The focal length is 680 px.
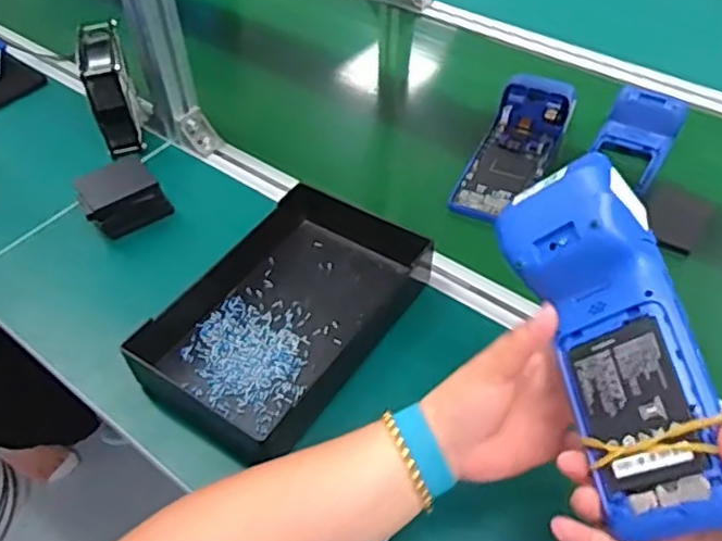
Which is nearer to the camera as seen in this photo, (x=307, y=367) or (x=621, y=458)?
(x=621, y=458)

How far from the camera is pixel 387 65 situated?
3.662 ft

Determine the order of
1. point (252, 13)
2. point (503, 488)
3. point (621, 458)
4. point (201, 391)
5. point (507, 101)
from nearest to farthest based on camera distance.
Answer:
point (621, 458)
point (503, 488)
point (201, 391)
point (507, 101)
point (252, 13)

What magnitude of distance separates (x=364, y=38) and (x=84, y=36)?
0.995m

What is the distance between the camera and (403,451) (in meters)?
0.433

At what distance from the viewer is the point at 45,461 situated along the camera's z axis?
1265 mm

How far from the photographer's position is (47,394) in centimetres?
118.7

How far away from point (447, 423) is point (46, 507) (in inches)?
44.99

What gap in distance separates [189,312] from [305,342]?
109mm

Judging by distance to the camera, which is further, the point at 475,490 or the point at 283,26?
the point at 283,26

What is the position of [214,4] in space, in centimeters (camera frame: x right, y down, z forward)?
(-30.4, -54.9, 142.4)

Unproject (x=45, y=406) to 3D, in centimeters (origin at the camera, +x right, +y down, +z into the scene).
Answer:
(-57.6, 24.9, 119.8)

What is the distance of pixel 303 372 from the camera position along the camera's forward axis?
59.2cm

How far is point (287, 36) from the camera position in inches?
62.52

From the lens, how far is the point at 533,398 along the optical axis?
45.4cm

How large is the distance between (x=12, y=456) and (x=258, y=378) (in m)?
0.900

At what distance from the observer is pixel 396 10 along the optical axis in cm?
108.3

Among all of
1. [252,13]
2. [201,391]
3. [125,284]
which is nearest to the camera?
[201,391]

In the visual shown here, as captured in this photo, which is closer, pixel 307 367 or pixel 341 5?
pixel 307 367

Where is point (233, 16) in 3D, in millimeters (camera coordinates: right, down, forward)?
(-275, -542, 1473)

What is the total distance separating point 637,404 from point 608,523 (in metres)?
0.071

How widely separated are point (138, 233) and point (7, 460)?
0.763m

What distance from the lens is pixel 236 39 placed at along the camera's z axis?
59.17 inches
